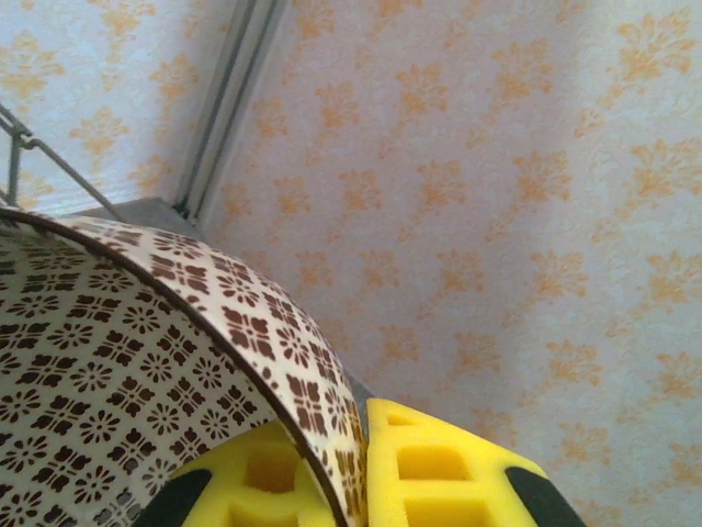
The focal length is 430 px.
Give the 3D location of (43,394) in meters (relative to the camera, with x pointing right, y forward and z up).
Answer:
(-0.084, 0.114, -0.036)

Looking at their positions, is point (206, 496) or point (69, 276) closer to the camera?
point (206, 496)

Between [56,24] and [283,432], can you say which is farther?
[56,24]

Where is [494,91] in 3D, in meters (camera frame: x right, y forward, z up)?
(0.126, 0.387, 0.153)

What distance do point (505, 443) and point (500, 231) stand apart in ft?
0.817

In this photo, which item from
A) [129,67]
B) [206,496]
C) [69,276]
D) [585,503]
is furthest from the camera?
[585,503]

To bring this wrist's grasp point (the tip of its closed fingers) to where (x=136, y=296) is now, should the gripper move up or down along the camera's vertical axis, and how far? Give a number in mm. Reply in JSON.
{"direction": "up", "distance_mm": 26}

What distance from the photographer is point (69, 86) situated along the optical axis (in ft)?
1.227

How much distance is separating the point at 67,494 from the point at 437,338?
0.414m

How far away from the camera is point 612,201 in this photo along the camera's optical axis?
369 millimetres

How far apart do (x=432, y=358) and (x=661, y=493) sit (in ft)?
0.840

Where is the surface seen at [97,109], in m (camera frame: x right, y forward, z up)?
(-0.249, 0.409, 0.145)

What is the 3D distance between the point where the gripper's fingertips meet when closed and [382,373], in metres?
0.465

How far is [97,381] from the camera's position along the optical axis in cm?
11.7

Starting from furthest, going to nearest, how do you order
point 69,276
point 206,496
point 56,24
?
point 56,24
point 69,276
point 206,496

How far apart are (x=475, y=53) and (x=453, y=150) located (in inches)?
3.47

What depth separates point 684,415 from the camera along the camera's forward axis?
0.392 meters

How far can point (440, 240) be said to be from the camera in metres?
0.455

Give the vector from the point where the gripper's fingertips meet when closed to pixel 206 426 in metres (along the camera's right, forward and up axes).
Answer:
(-0.041, 0.023, -0.010)

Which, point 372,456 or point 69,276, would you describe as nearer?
point 372,456

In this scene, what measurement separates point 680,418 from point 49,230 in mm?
504

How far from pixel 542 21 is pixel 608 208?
0.167 meters

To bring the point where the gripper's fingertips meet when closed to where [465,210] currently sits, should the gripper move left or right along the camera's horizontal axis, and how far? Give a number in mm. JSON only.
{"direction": "right", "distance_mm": 111}

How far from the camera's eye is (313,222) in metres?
0.525

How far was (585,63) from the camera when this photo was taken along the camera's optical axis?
1.142 feet

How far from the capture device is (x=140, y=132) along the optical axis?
18.39 inches

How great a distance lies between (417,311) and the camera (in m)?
0.494
